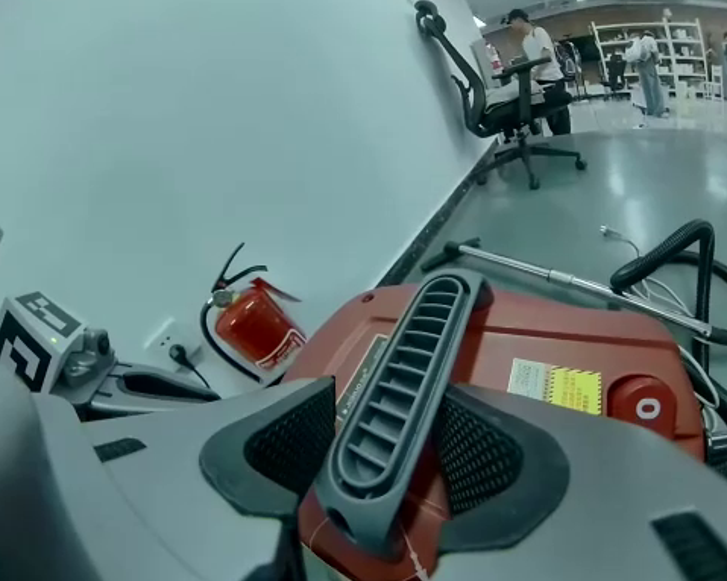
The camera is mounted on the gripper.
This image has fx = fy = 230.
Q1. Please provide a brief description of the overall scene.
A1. The photograph shows an indoor space with a pale wall and a smooth, reflective floor, viewed from close to a large piece of equipment in the foreground. Several items rest along the wall and on the floor, and people are standing in the background near shelving. The room appears to be a workspace or laboratory.

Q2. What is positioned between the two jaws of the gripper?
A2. A grey ribbed handle.

Q3. Estimate the distance from the camera to pixel (220,279). In cm, please. Tell me briefly.
A3. The distance between the lens and pixel (220,279) is 39.9 cm.

Q4. distance from camera to the point at (404,364)? In cm, please. Answer in a sentence.
A4. The point at (404,364) appears at a camera distance of 9.9 cm.

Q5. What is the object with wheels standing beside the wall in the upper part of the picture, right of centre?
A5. An office chair.

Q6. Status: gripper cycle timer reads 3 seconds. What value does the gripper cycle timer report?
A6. The gripper cycle timer reports 3 seconds.

